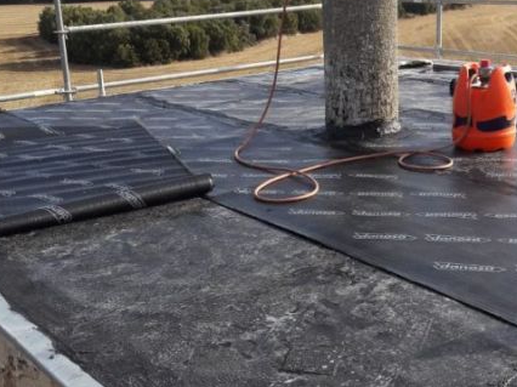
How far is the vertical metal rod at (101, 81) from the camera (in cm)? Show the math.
Edge pixels: (99, 69), (103, 96)
Physical size ≈ 28.6 cm
Size in pixels = √((103 − 99)² + (96 − 69)²) = 27 px
Focal length ≈ 770 px
Depth = focal length × physical size / size in pixels = 770 × 28.6 / 27 = 815.6 cm
